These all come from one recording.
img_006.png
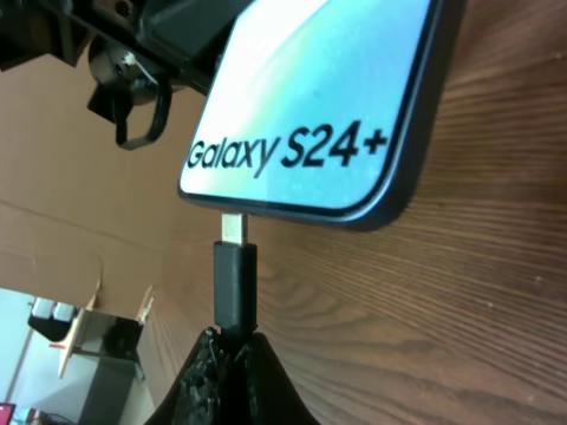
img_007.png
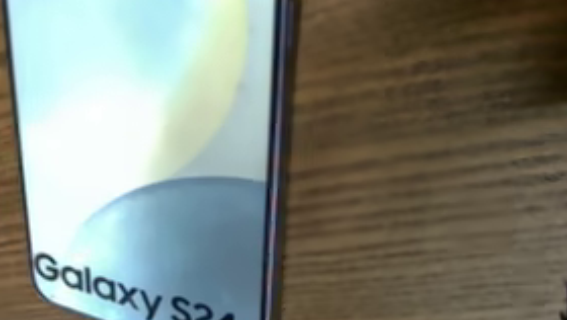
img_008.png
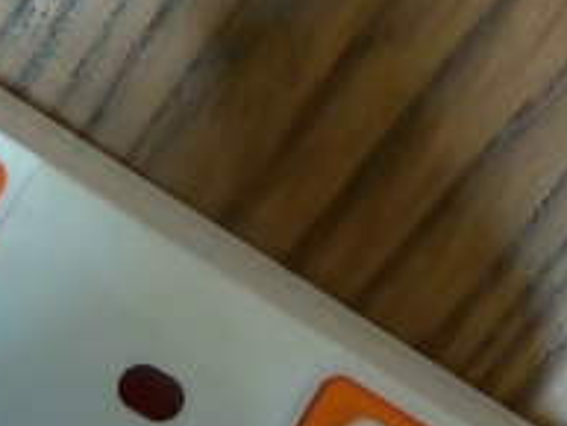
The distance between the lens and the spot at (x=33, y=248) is 9.7 centimeters.
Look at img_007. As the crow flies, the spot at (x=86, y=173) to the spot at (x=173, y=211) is 2.6 centimeters.
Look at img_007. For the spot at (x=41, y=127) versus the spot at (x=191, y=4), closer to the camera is the spot at (x=191, y=4).
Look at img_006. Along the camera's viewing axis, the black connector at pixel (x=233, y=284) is 8.7 centimeters out.
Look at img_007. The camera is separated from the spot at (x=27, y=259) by 19.2 centimeters.
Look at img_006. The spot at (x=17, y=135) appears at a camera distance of 61.2 centimeters.
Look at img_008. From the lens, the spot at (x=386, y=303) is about 12.1 centimeters away.
